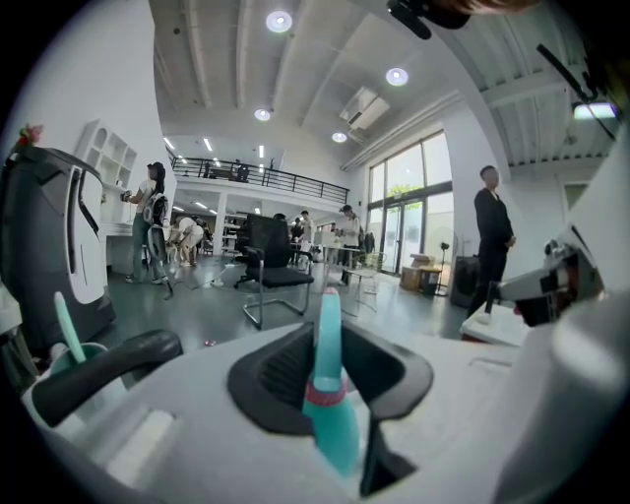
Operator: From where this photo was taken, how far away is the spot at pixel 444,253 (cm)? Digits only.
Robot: 264.2
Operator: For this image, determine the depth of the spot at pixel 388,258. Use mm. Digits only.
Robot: 4512
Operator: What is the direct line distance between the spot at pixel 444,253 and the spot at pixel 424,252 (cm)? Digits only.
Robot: 79.4
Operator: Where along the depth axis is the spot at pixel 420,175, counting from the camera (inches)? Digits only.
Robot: 139.0
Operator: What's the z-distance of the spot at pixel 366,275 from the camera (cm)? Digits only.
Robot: 162.5
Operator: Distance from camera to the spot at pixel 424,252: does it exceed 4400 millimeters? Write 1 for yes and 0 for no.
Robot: 0
